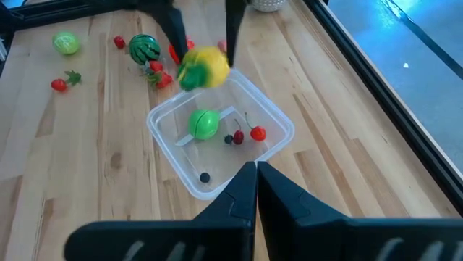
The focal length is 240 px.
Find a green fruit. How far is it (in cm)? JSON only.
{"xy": [205, 119], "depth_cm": 37.5}
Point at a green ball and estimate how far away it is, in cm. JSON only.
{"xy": [66, 46], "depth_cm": 51.0}
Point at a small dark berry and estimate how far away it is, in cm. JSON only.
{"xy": [205, 177], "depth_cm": 36.4}
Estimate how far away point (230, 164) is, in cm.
38.2
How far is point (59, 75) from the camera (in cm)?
50.3
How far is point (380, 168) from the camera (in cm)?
36.5
